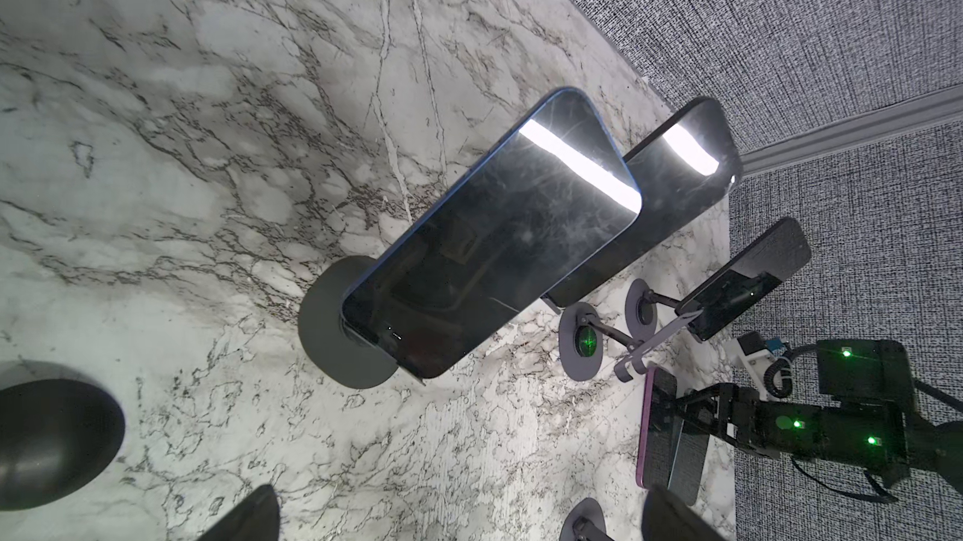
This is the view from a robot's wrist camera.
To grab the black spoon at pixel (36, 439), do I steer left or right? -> left
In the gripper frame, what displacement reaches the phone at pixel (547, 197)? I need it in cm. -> right by 4.1cm; up by 5.1cm; forward by 9.8cm
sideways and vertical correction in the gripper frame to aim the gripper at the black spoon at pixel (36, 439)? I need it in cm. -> left by 16.7cm; down by 2.6cm
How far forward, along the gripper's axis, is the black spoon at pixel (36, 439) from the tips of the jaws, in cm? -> roughly 4.4cm
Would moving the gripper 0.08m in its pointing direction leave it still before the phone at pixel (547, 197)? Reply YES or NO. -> YES
